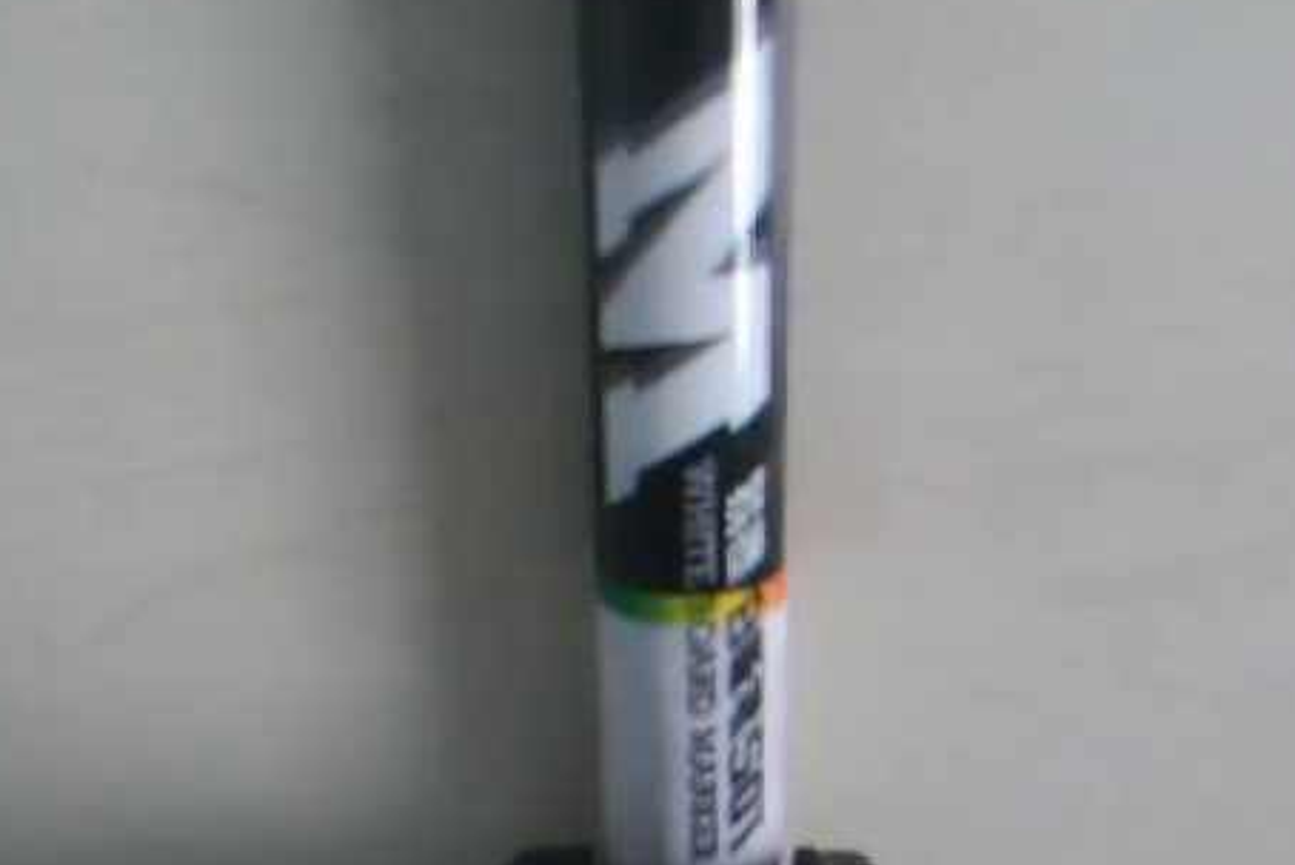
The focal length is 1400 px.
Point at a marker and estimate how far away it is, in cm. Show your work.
Location: (691, 672)
Edge pixels: (600, 633), (785, 633)
Apparent size = 785 - 600 = 185 px
True size ≈ 1.3 cm
Depth = focal length * true size / apparent size = 1400 * 1.3 / 185 = 9.8 cm
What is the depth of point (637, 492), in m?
0.094
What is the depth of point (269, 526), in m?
0.112
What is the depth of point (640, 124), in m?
0.087
